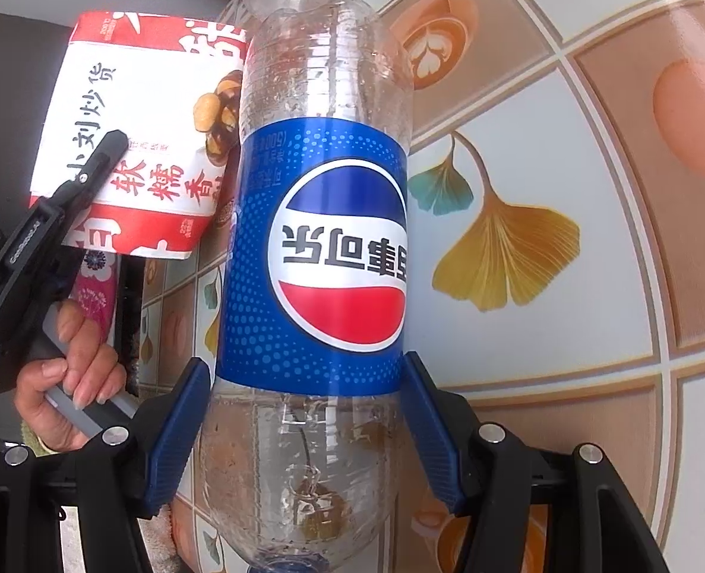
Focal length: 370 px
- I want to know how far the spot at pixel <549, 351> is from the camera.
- Around 9.5 centimeters.
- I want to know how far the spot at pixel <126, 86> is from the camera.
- Around 18.1 centimeters.
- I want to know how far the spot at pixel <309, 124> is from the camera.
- Around 10.4 centimeters.
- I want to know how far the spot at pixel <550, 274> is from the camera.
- Around 9.8 centimeters.
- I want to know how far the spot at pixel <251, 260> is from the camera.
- Around 10.3 centimeters.
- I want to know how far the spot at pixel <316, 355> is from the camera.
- Around 9.7 centimeters.
